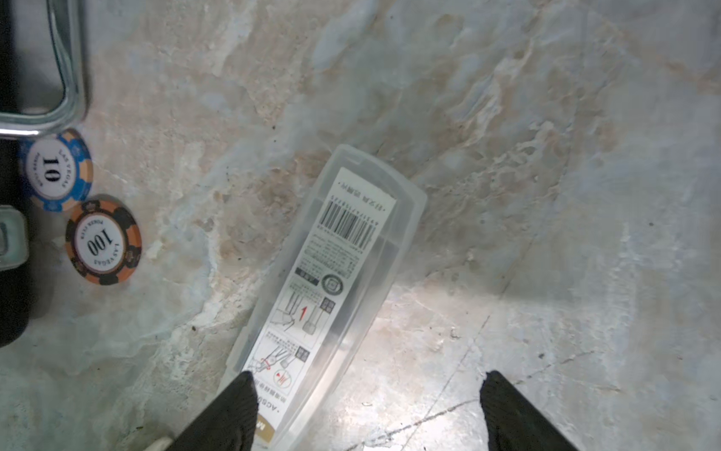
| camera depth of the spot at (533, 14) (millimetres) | 114 |
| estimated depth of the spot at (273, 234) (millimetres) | 134 |
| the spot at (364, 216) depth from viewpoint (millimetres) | 114 |
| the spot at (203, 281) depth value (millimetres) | 140 |
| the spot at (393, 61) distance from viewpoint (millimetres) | 121 |
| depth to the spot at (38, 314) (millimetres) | 152 |
